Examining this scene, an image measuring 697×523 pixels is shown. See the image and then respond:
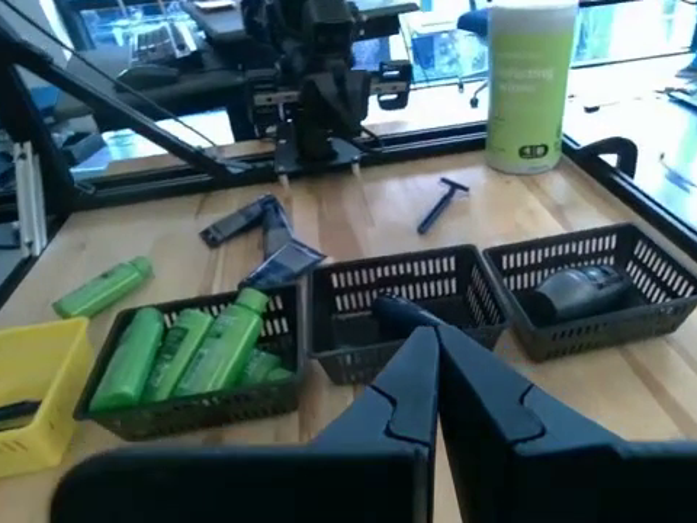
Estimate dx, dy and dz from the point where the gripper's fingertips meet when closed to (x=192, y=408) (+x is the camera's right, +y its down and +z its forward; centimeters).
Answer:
(-12.9, 8.3, 23.1)

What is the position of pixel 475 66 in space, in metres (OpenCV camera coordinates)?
(0.923, -1.414, 3.326)

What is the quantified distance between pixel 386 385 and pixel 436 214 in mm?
508

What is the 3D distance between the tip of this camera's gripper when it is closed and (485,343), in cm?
25.8

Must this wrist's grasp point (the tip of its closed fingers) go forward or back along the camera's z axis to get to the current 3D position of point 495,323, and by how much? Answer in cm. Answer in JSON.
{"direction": "forward", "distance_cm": 25.6}

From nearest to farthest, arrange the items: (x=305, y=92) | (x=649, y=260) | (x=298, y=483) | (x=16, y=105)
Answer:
1. (x=298, y=483)
2. (x=649, y=260)
3. (x=305, y=92)
4. (x=16, y=105)

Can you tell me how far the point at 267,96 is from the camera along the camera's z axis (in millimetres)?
502

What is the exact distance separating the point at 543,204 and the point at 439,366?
53.9cm

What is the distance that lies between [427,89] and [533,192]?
2942 millimetres

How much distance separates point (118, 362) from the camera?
352mm

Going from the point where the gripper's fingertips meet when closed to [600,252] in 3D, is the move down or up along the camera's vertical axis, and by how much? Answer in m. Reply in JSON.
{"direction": "up", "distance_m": 0.028}

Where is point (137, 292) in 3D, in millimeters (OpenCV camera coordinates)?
(-223, 33, 525)

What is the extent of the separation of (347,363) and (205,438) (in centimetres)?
11.9

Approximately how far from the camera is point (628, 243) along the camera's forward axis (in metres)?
0.418

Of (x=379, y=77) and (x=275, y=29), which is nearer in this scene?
(x=379, y=77)

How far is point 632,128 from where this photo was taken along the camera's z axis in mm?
2692

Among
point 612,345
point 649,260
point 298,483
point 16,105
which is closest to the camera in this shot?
point 298,483

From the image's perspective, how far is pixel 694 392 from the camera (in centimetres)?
32.3

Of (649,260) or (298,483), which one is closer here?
(298,483)

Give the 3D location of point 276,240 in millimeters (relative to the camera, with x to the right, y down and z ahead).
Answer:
(-80, -24, 547)

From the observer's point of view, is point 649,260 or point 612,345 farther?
point 649,260

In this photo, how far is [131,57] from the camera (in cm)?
109.4

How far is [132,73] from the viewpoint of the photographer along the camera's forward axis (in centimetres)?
97.5

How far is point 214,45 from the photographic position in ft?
3.497

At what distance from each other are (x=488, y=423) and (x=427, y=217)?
508 mm

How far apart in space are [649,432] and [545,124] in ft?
1.350

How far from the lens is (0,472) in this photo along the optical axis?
352 millimetres
